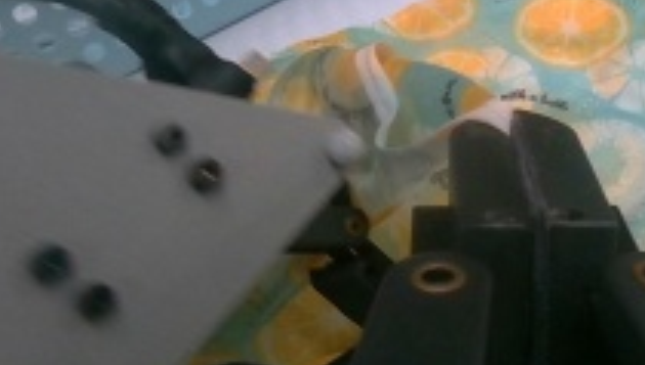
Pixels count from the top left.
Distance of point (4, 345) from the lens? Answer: 76 mm
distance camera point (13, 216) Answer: 76 mm
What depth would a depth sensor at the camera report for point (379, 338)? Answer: 79 mm
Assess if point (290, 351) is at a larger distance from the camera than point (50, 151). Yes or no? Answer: yes
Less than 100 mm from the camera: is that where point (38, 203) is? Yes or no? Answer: yes
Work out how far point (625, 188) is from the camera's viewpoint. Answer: 231 mm
